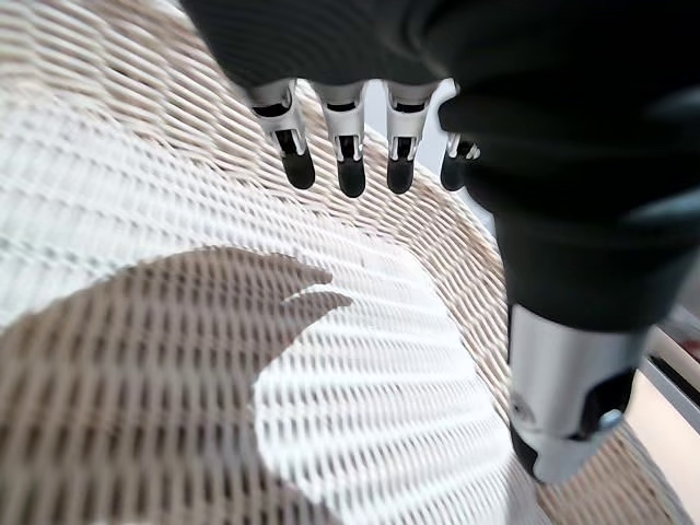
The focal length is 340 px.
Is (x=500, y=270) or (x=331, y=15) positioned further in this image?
(x=500, y=270)

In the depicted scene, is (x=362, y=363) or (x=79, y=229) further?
(x=362, y=363)

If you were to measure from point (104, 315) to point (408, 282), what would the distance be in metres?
0.196

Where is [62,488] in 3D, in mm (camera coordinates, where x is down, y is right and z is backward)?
(50, -71, -82)

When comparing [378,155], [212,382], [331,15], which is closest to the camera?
[331,15]

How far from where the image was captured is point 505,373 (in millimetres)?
234

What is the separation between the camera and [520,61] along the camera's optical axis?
47mm

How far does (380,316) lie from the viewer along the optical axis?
0.687 ft

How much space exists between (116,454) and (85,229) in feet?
0.268

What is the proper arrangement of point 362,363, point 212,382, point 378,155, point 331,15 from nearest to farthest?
1. point 331,15
2. point 212,382
3. point 362,363
4. point 378,155

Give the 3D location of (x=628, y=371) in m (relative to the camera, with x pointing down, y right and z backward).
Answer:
(0.016, 0.048, -0.060)

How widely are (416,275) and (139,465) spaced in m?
0.224

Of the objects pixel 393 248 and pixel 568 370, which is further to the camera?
pixel 393 248

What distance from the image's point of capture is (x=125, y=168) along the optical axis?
15.6 cm

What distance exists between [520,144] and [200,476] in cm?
11.6

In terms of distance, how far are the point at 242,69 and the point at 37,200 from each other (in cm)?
9.8

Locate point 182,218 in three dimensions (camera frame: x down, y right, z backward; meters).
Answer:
(-0.030, -0.081, -0.160)

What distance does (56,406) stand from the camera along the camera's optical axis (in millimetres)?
90

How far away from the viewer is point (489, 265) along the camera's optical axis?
0.272 m

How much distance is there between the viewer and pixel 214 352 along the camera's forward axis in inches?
5.01

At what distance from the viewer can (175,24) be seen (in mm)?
160

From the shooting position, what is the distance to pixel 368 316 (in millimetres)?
202

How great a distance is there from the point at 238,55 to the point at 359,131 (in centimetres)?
5.5
